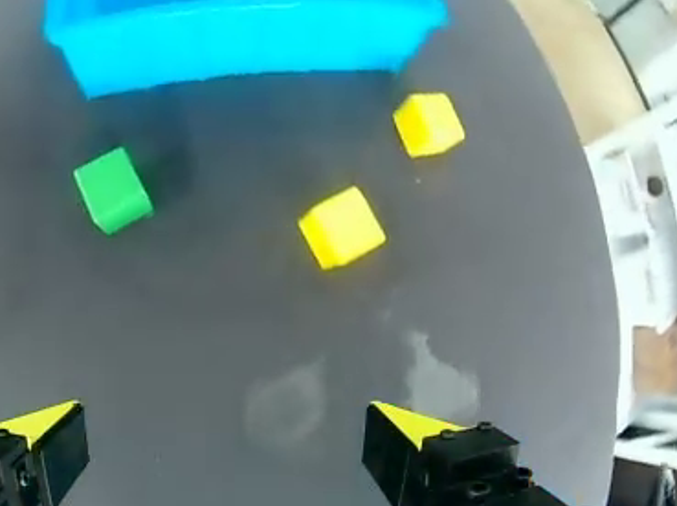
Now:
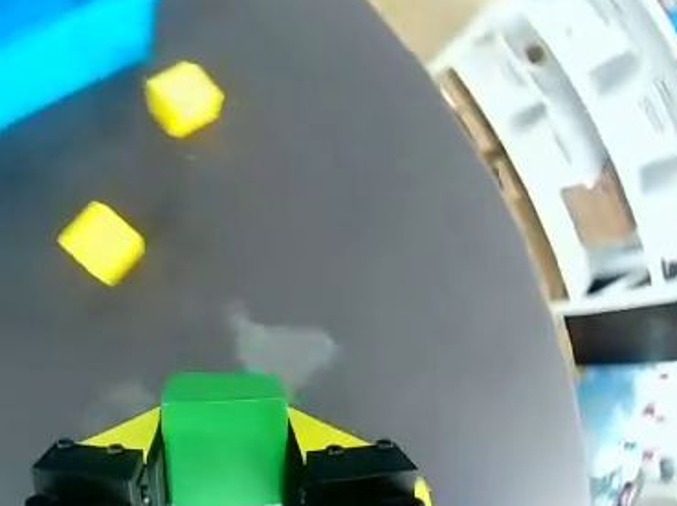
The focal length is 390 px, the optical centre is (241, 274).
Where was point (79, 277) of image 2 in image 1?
[299, 252]
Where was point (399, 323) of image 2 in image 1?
[527, 393]
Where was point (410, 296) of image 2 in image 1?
[541, 372]
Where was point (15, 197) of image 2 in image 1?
[246, 145]
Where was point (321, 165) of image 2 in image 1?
[514, 233]
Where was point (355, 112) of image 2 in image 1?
[544, 196]
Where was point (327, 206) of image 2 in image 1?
[510, 270]
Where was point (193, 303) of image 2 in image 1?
[390, 315]
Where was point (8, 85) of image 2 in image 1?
[286, 36]
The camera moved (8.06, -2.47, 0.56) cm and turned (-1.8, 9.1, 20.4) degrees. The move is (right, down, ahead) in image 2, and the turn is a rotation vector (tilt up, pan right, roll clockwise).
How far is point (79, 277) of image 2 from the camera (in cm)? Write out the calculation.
Match in image 1: (299, 252)
Lens distortion: too large to triangulate
Depth ≈ 20.7 cm
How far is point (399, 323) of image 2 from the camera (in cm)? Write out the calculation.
Match in image 1: (527, 393)
Lens distortion: too large to triangulate
Depth ≈ 23.8 cm
